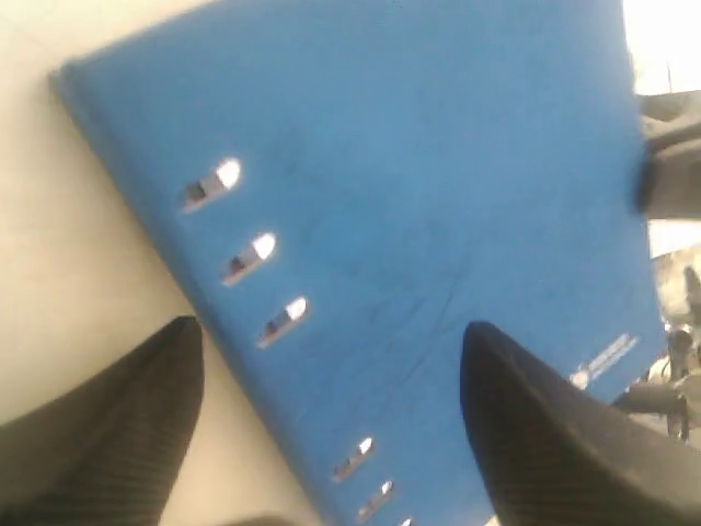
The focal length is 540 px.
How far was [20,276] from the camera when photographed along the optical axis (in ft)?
0.339

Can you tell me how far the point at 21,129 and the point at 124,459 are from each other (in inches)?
2.69

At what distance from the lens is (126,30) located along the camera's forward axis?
128 mm

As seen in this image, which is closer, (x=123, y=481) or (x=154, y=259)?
(x=123, y=481)

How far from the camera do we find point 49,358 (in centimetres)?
10.6

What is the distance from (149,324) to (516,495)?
0.085 meters

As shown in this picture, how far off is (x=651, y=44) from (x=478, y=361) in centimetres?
28.1

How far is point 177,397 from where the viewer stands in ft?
0.328

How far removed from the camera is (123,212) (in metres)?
0.123

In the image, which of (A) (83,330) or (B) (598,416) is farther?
(A) (83,330)

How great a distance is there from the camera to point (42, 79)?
0.364ft

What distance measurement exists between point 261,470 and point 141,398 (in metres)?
0.081

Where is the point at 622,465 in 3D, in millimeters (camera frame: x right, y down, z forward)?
(33, 27, 66)

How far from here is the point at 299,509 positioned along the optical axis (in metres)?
0.165

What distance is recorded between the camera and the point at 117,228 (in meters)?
0.122

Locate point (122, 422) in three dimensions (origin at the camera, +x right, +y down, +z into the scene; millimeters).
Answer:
(-31, 25, 75)
